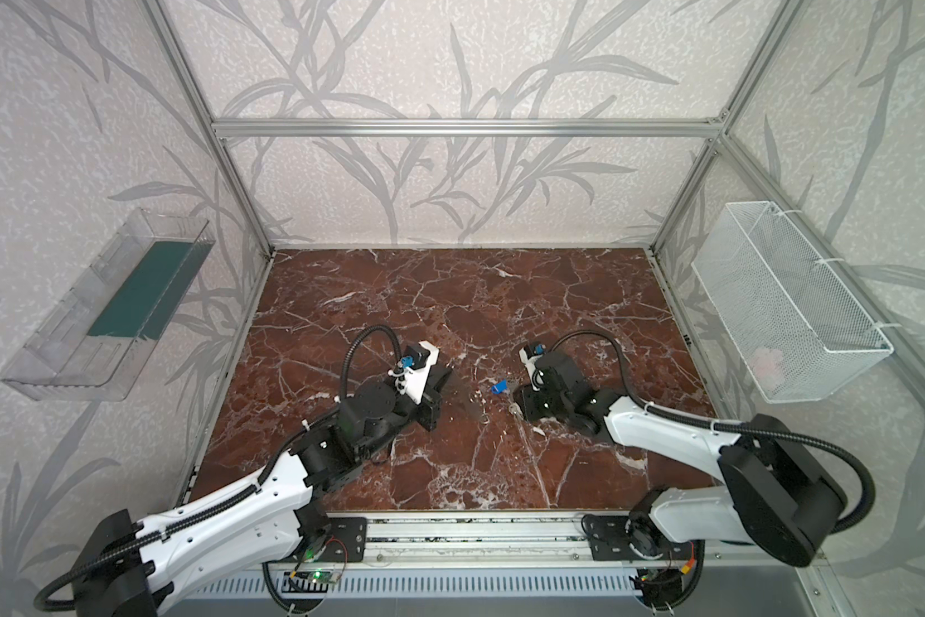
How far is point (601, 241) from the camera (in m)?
1.283
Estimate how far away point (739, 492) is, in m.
0.447
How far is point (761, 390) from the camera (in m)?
0.739
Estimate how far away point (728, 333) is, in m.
0.816
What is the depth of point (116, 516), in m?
0.438
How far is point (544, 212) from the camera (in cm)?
119.5
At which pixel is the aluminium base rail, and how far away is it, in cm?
(541, 538), 77.0 cm
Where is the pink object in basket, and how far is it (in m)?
(766, 360), 0.756 m
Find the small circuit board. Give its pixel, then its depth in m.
(315, 576), 0.720 m
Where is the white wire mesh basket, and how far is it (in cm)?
(809, 345), 62.0 cm
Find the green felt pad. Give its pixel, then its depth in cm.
(157, 285), 65.8 cm
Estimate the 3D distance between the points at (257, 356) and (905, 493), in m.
1.220
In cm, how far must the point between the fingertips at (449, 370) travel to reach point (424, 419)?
10.7
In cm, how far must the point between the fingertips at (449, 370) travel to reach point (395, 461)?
26.4
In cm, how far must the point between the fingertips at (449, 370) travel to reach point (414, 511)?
30.0
